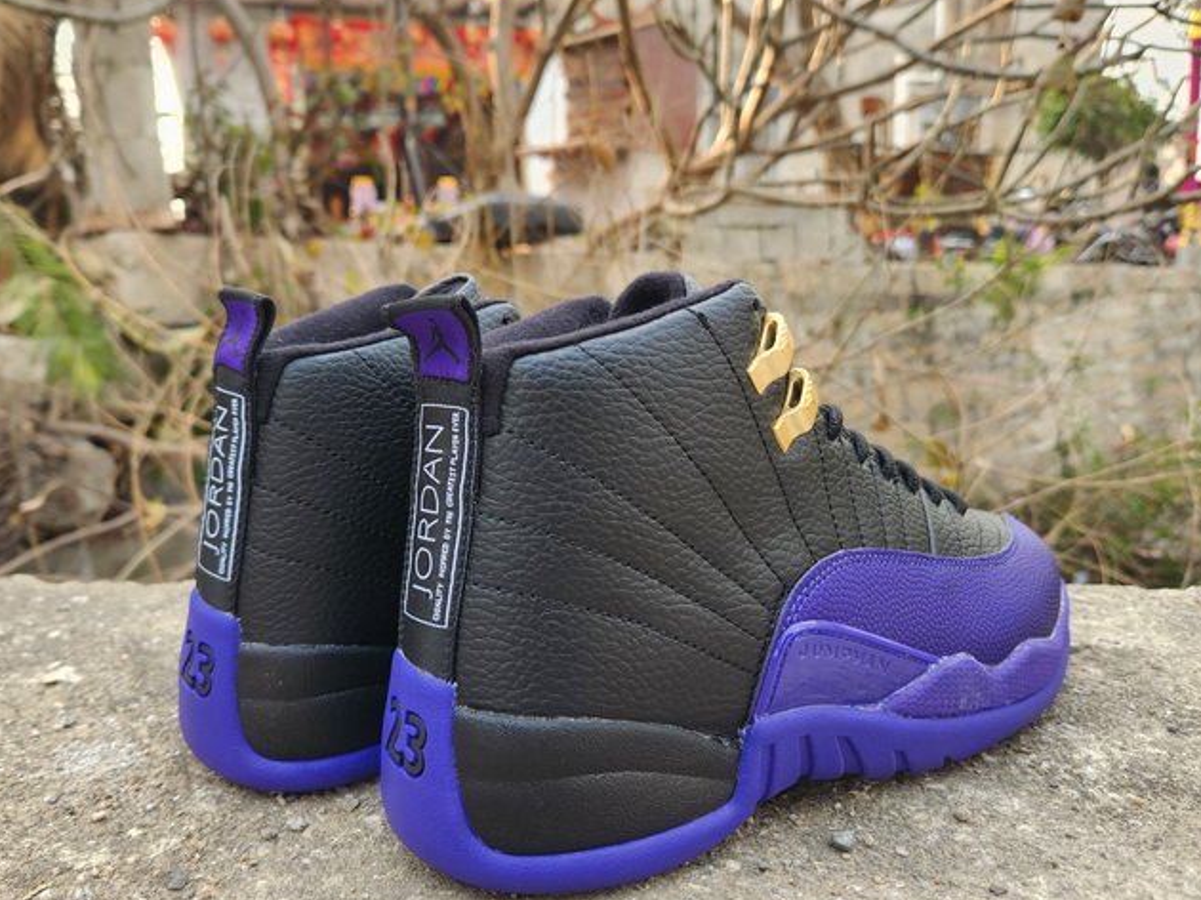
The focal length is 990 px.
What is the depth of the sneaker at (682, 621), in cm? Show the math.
Edge pixels: (400, 604), (1068, 599)
Actual span across the line of sight ≈ 25.0 cm
Apparent span = √((1068 − 400)² + (604 − 599)²) = 668 px
Depth = focal length × actual span / apparent span = 990 × 25.0 / 668 = 37.1 cm
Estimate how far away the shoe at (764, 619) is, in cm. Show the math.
Edge pixels: (404, 588), (1068, 593)
Actual span across the line of sight ≈ 24.9 cm
Apparent span = √((1068 − 404)² + (593 − 588)²) = 664 px
Depth = focal length × actual span / apparent span = 990 × 24.9 / 664 = 37.1 cm
